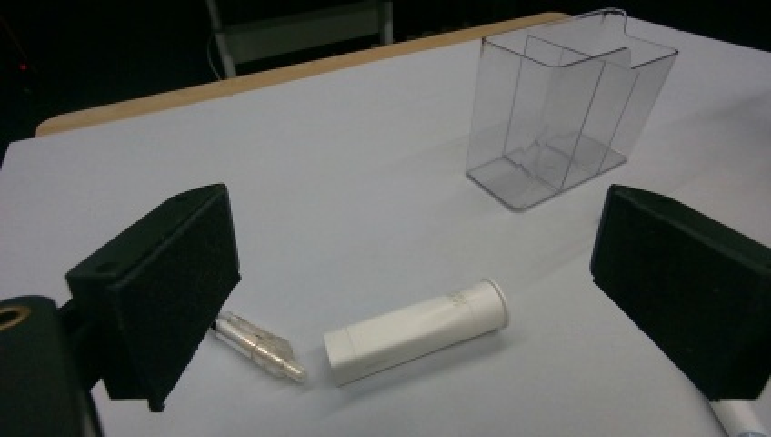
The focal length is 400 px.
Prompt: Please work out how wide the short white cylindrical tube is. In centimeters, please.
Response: 2.4 cm

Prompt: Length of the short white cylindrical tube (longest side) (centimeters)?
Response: 8.7 cm

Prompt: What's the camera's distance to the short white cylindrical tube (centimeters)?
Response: 18.4 cm

